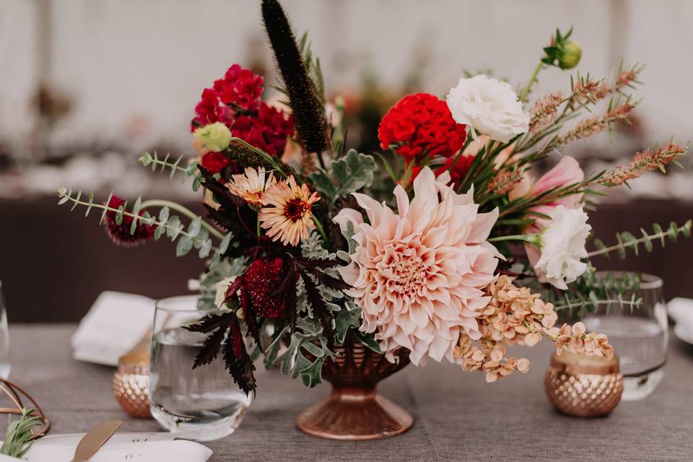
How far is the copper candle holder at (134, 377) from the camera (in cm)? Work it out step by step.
Edges: (144, 337), (145, 418)
Actual size ~ 9.6 cm
Size in the image = sqrt((145 - 144)**2 + (418 - 337)**2) = 81 px
Focal length ~ 640 px
Depth = focal length * actual size / size in the image = 640 * 9.6 / 81 = 75.9 cm
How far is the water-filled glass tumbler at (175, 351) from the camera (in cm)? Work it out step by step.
Edges: (156, 302), (230, 434)
Actual size ~ 16.1 cm
Size in the image = sqrt((230 - 156)**2 + (434 - 302)**2) = 151 px
Depth = focal length * actual size / size in the image = 640 * 16.1 / 151 = 68.2 cm
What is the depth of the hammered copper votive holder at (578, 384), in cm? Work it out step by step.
Edges: (544, 384), (623, 384)
Actual size ~ 9.6 cm
Size in the image = 623 - 544 = 79 px
Depth = focal length * actual size / size in the image = 640 * 9.6 / 79 = 77.8 cm
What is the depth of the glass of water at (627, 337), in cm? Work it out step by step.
Edges: (641, 273), (640, 399)
Actual size ~ 16.8 cm
Size in the image = sqrt((641 - 640)**2 + (399 - 273)**2) = 126 px
Depth = focal length * actual size / size in the image = 640 * 16.8 / 126 = 85.3 cm
